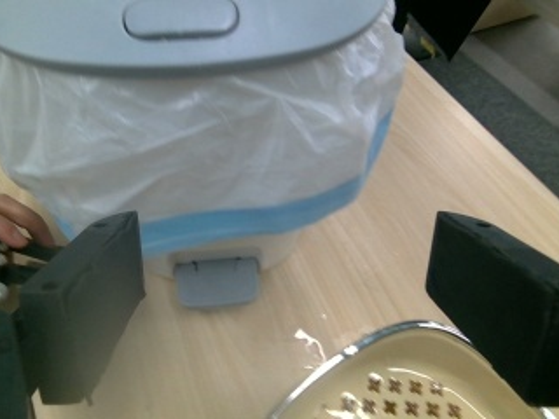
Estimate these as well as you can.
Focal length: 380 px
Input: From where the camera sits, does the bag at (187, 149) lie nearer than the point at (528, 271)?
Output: No.
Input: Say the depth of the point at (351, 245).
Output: About 37.5 cm.
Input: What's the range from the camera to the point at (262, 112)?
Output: About 14.9 cm.
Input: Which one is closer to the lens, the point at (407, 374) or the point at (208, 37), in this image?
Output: The point at (208, 37).
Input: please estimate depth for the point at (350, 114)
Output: About 16.1 cm.
